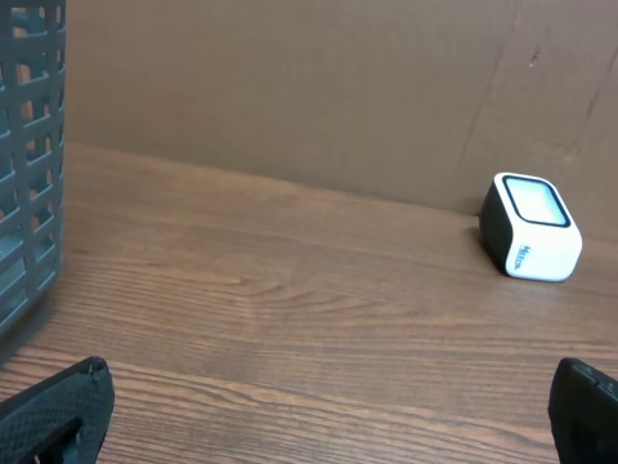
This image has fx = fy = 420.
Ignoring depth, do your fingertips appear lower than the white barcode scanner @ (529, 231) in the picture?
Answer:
Yes.
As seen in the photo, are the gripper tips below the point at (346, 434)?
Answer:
No.
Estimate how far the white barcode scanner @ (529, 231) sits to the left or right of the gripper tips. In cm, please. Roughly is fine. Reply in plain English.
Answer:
To line the gripper up with the white barcode scanner @ (529, 231), it needs to move 23 centimeters right.
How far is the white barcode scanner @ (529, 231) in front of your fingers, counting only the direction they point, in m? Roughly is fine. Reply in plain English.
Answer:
The forward offset of the white barcode scanner @ (529, 231) from the gripper's fingertips along the gripper's pointing direction is 0.36 meters.
